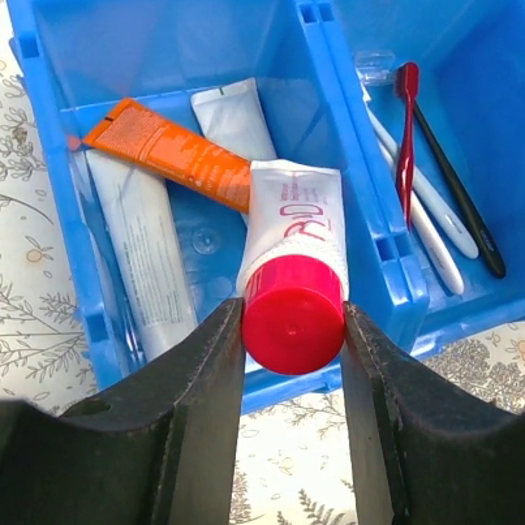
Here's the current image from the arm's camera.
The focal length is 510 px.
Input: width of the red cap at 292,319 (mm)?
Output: 25 mm
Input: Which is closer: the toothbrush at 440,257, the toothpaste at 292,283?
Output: the toothpaste
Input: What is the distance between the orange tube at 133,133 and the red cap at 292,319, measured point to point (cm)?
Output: 24.3 cm
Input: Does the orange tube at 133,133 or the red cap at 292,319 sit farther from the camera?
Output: the orange tube
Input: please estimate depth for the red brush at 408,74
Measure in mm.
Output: 374 mm
